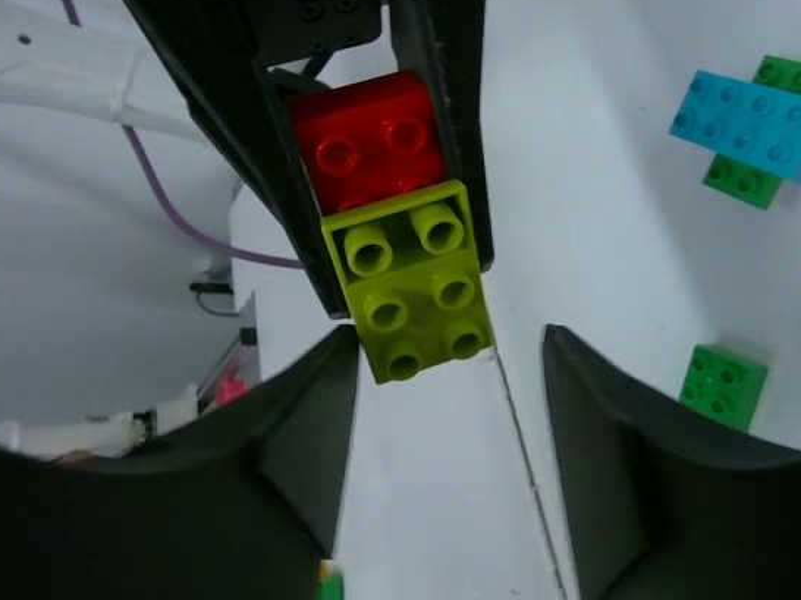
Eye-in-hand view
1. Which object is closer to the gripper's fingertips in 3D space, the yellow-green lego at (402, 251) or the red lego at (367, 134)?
yellow-green lego
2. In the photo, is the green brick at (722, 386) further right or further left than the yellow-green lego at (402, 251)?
right
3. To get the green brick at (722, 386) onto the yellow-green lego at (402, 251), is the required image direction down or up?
up
